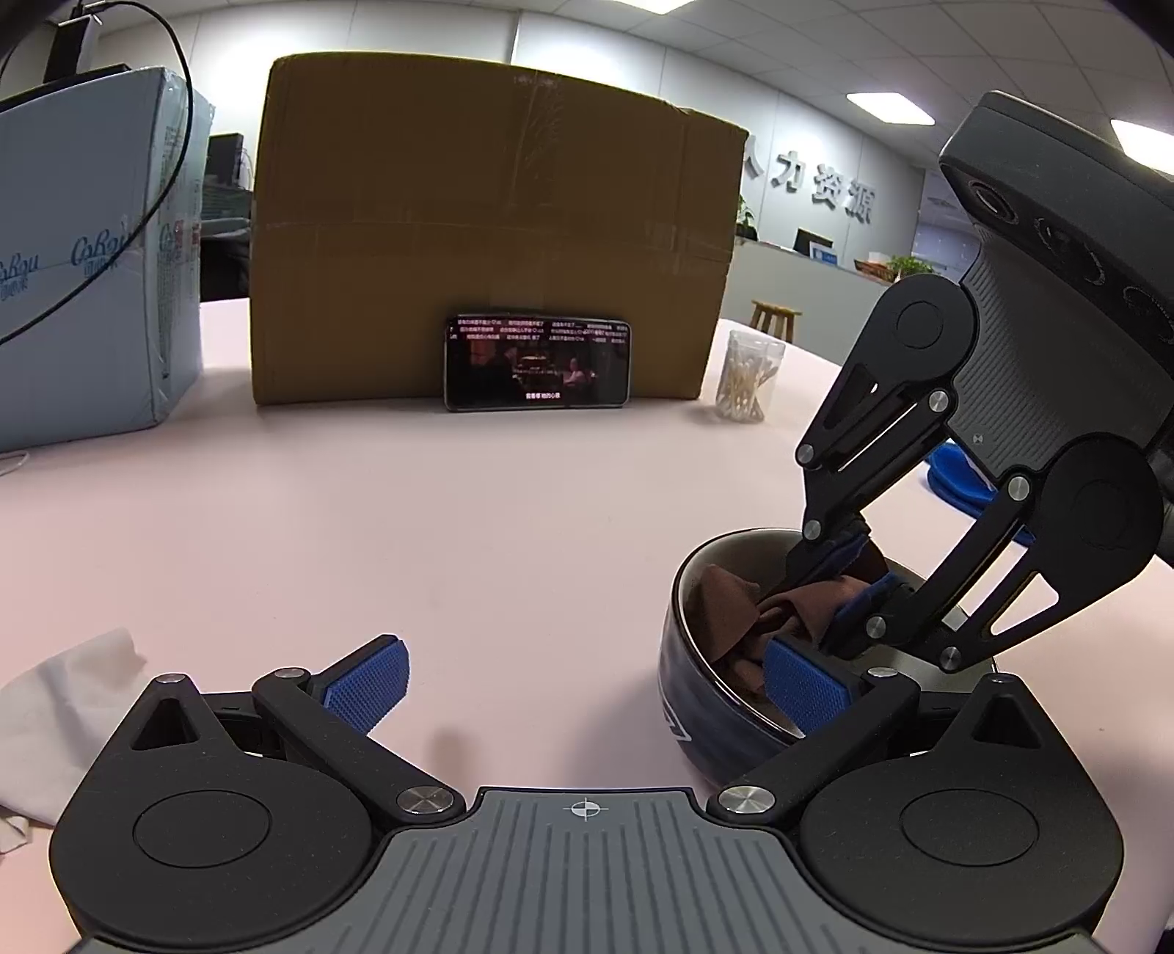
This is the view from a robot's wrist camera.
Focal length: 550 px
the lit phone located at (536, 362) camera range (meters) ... 0.43
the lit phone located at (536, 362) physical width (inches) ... 3
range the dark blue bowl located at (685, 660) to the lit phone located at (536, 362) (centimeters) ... 34
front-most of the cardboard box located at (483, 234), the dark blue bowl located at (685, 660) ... dark blue bowl
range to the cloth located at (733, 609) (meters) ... 0.17
